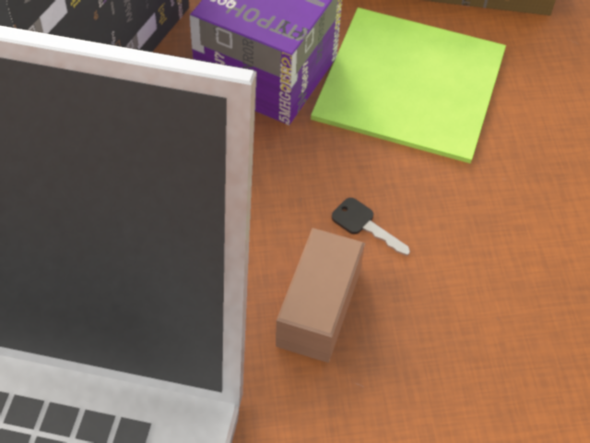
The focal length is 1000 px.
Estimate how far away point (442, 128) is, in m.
0.64
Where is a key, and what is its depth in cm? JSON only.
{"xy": [362, 221], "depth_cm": 59.4}
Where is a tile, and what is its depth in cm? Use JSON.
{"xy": [410, 84], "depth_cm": 65.7}
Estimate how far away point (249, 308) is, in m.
0.56
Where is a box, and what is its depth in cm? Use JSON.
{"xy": [270, 46], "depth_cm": 59.0}
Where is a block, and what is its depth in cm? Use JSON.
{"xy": [319, 294], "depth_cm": 53.0}
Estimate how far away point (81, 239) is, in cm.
44.4
